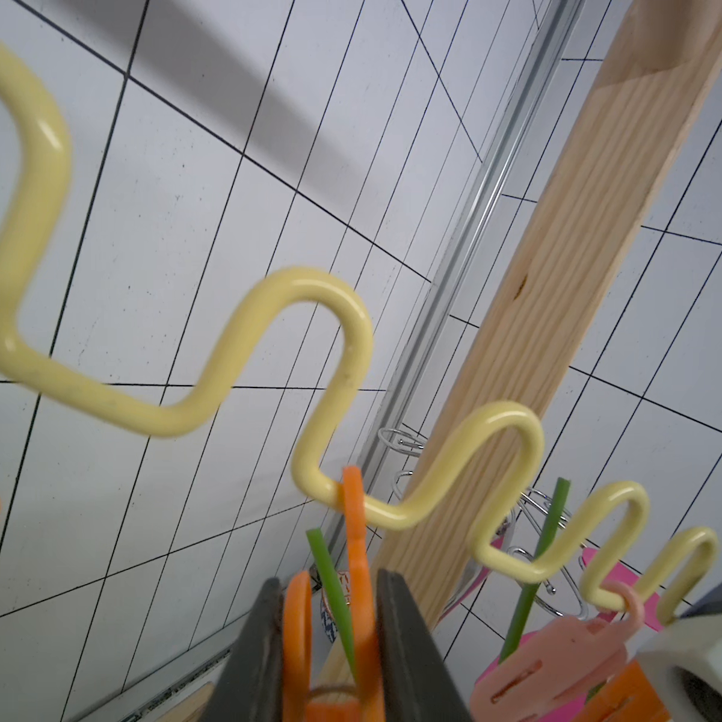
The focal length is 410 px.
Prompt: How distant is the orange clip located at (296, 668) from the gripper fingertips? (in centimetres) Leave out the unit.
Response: 2.2

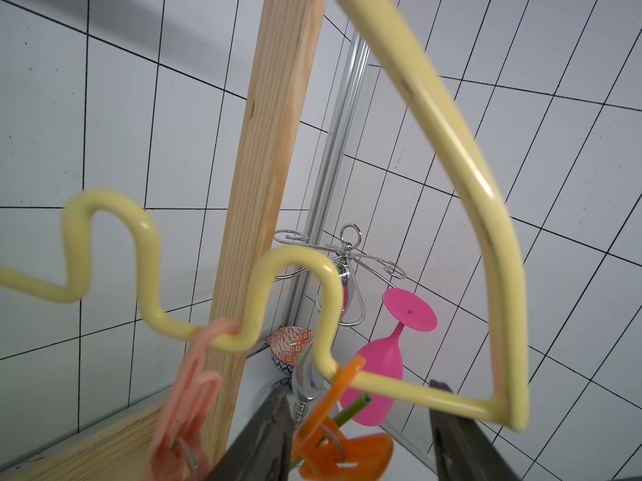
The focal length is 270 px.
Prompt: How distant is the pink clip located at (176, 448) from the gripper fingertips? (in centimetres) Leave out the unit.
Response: 6.7

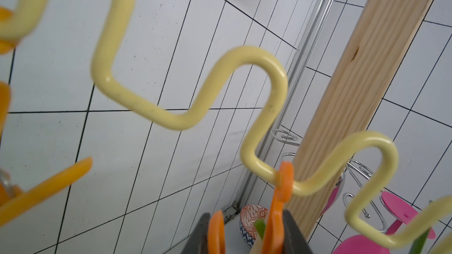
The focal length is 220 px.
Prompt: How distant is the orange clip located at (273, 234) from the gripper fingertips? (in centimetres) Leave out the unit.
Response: 2.1

